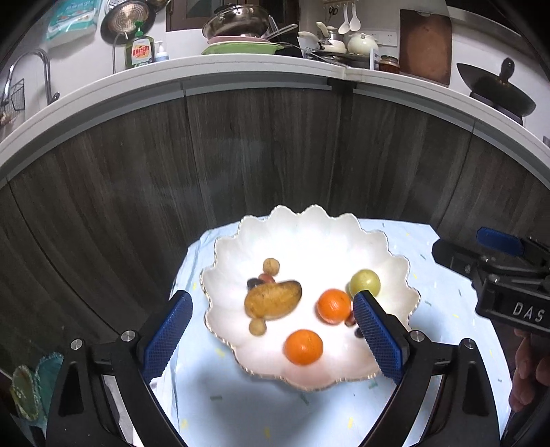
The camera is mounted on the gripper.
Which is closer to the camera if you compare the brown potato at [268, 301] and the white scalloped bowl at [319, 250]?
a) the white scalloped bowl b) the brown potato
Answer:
b) the brown potato
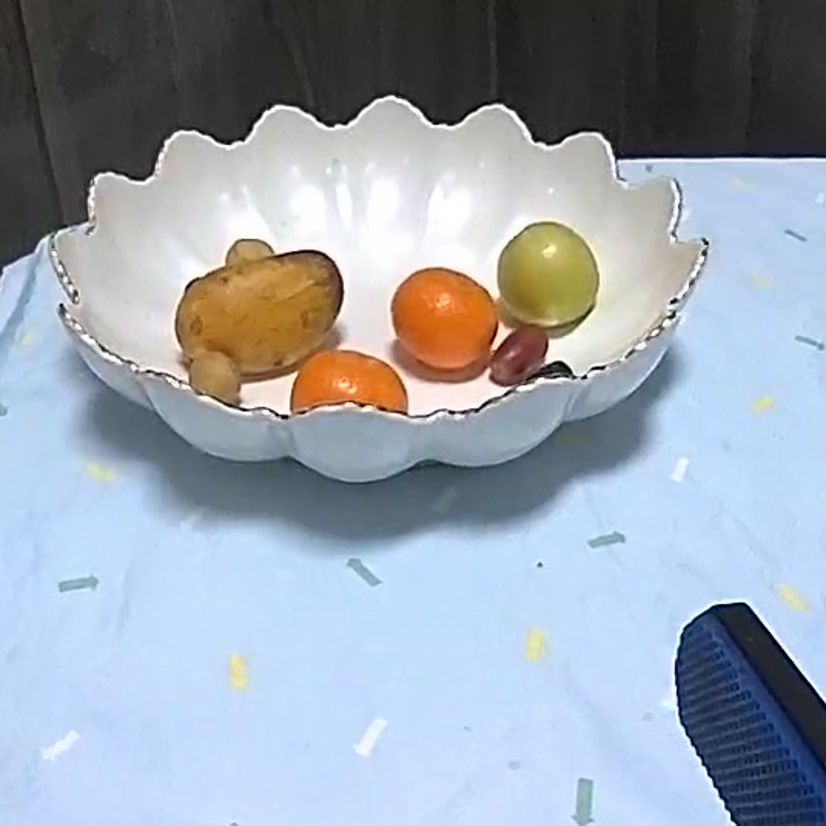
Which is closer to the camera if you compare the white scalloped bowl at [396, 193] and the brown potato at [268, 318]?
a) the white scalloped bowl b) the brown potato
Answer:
b) the brown potato
